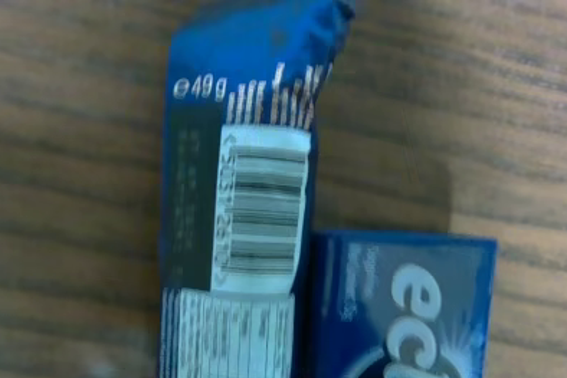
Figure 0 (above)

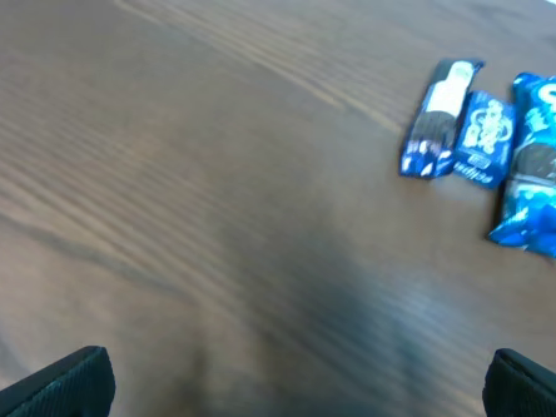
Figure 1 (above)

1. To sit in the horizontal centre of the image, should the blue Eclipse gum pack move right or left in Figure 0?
left
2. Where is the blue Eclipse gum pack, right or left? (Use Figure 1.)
right
